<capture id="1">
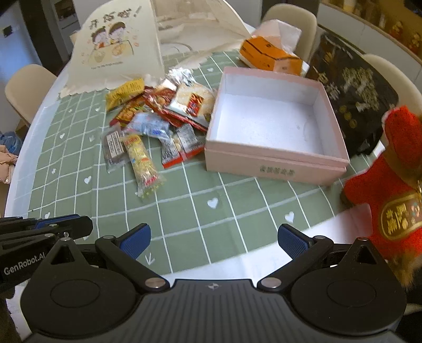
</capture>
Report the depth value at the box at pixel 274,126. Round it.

33 centimetres

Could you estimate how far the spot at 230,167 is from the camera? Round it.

27 centimetres

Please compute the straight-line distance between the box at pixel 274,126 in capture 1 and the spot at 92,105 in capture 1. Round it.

42 centimetres

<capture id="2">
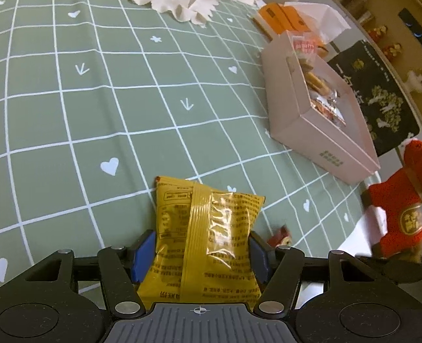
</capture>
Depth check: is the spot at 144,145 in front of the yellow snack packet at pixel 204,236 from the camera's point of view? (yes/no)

No

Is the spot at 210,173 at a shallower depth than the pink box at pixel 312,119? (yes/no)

Yes

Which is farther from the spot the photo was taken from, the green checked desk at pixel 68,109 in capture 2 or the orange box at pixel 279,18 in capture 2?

The orange box

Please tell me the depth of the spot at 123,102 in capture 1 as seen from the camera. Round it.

38 centimetres

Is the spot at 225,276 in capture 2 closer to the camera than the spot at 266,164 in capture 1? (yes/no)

Yes

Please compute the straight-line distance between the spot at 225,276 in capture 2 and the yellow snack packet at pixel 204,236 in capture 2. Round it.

3 centimetres

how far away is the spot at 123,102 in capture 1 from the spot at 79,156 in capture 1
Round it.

15 centimetres

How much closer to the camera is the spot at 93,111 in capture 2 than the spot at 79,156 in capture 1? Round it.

14 centimetres

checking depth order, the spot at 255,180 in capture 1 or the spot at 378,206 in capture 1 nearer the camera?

The spot at 378,206 in capture 1

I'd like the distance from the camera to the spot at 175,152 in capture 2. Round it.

20 centimetres

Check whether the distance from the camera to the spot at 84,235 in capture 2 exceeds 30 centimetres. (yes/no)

No

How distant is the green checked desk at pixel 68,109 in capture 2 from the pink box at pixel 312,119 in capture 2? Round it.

25 centimetres

